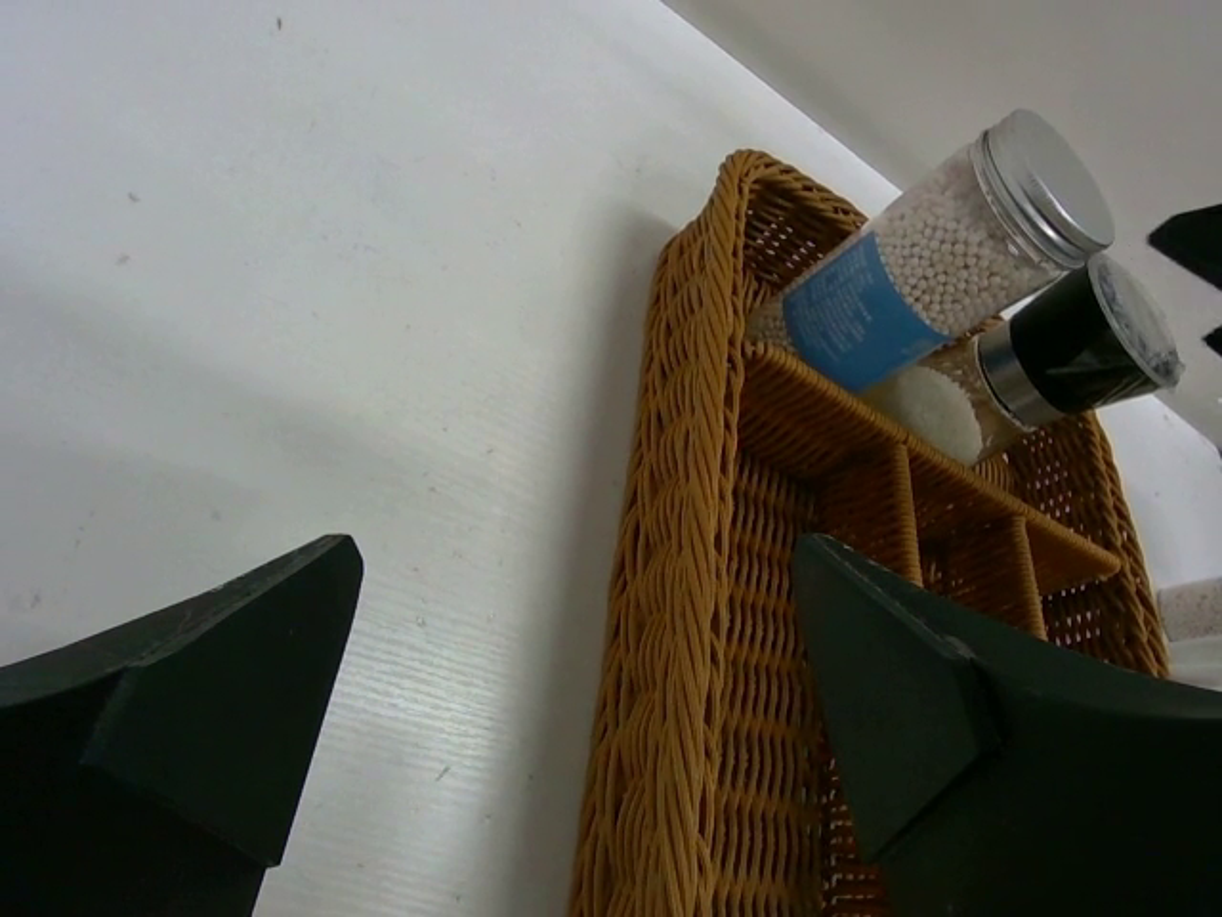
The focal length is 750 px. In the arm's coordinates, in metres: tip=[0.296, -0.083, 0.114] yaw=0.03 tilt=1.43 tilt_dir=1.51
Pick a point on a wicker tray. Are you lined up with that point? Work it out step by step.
Wicker tray: pixel (694, 600)
Where the gripper would land if it went straight down: (393, 666)
Gap right in the image ≈ 0.065 m
Gap up in the image ≈ 0.015 m
Image right, in the arm's axes = (cos(yaw), sin(yaw)) = (cos(0.03), sin(0.03)) = (1.000, 0.030)
Image up, in the arm's axes = (-sin(yaw), cos(yaw)) = (-0.030, 1.000)
Move = gap right × image right + gap up × image up = 0.065 × (1.000, 0.030) + 0.015 × (-0.030, 1.000) = (0.065, 0.017) m
Target = tip + move = (0.296, -0.083) + (0.065, 0.017) = (0.361, -0.066) m
Length of the move = √(0.065² + 0.017²) = 0.067 m
Lined up (within 0.02 m)? 0.067 ≥ 0.02, so no
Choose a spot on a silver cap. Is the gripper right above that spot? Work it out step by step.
Silver cap: pixel (1051, 195)
Where the gripper would land if it went straight down: (393, 666)
Gap right in the image ≈ 0.140 m
Gap up in the image ≈ 0.136 m
Image right, in the arm's axes = (cos(yaw), sin(yaw)) = (cos(0.03), sin(0.03)) = (1.000, 0.030)
Image up, in the arm's axes = (-sin(yaw), cos(yaw)) = (-0.030, 1.000)
Move = gap right × image right + gap up × image up = 0.140 × (1.000, 0.030) + 0.136 × (-0.030, 1.000) = (0.136, 0.140) m
Target = tip + move = (0.296, -0.083) + (0.136, 0.140) = (0.432, 0.057) m
Length of the move = √(0.136² + 0.140²) = 0.195 m
Lined up (within 0.02 m)? 0.195 ≥ 0.02, so no
